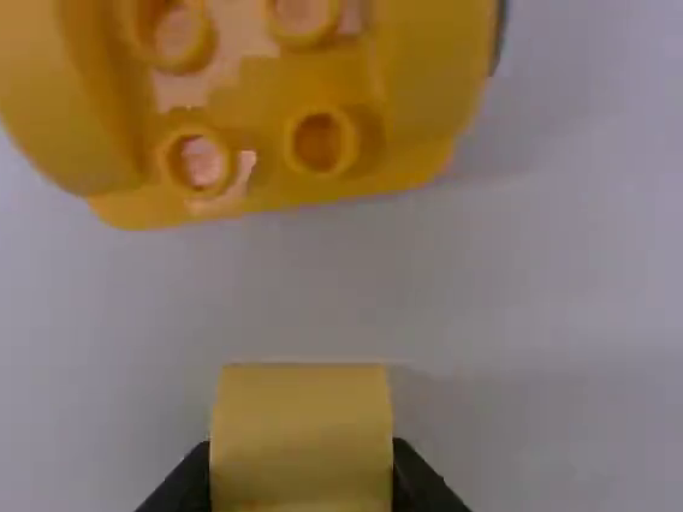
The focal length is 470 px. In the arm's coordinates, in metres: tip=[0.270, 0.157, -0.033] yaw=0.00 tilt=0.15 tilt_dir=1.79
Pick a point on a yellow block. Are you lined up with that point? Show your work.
Yellow block: at (302, 410)
Going straight down, the gripper lands at: (304, 466)
Error right in the image ≈ 0.000 m
Error up in the image ≈ 0.018 m
Image right, in the arm's axes = (cos(yaw), sin(yaw)) = (cos(0.00), sin(0.00)) = (1.000, 0.000)
Image up, in the arm's axes = (-sin(yaw), cos(yaw)) = (0.000, 1.000)
Move = error right × image right + error up × image up = 0.000 × (1.000, 0.000) + 0.018 × (0.000, 1.000) = (0.000, 0.018) m
Goal = tip + move = (0.270, 0.157) + (0.000, 0.018) = (0.270, 0.175) m
Distance to move = √(0.000² + 0.018²) = 0.018 m
Lined up (within 0.02 m)? 0.018 < 0.02, so yes
